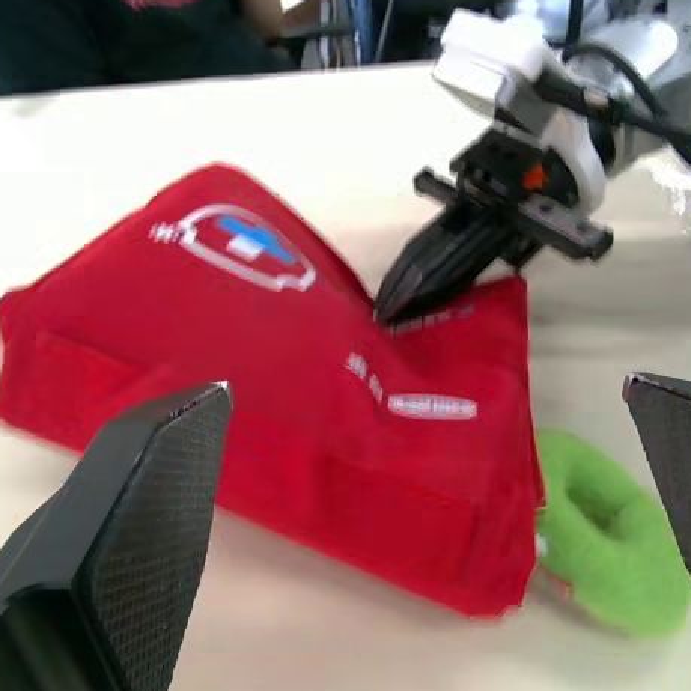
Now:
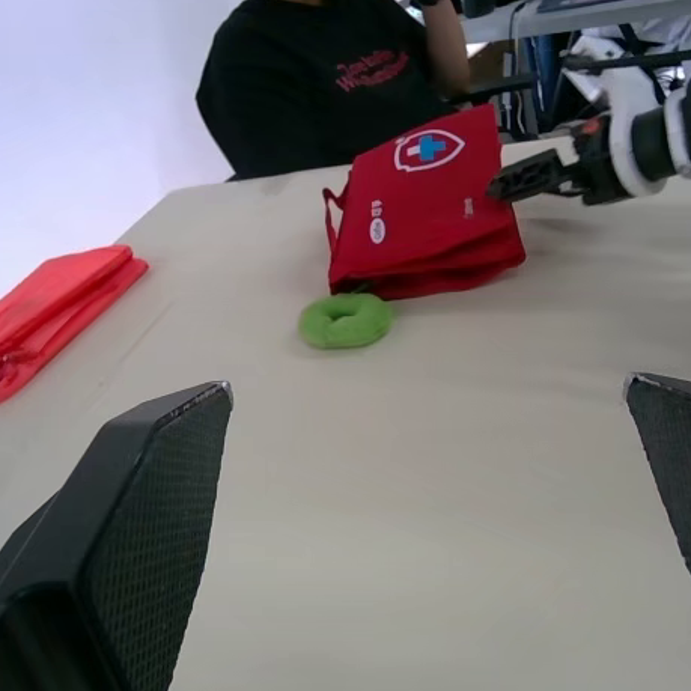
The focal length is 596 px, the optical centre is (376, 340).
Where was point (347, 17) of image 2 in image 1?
out of view
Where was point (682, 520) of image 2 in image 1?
on the gripper
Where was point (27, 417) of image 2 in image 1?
out of view
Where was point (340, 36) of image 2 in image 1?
out of view
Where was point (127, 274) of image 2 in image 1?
out of view
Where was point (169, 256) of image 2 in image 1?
out of view
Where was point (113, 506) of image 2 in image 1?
on the gripper
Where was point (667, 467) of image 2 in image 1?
on the gripper
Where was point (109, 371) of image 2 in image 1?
out of view
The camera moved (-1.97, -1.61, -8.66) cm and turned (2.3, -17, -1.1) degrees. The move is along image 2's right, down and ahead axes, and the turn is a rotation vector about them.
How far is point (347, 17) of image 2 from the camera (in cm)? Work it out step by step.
Match in image 1: out of view, so can't triangulate
Depth by eye ≈ 101.6 cm
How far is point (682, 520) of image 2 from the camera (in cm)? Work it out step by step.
Match in image 1: it moves with the camera, so can't triangulate
Depth by eye ≈ 8.7 cm
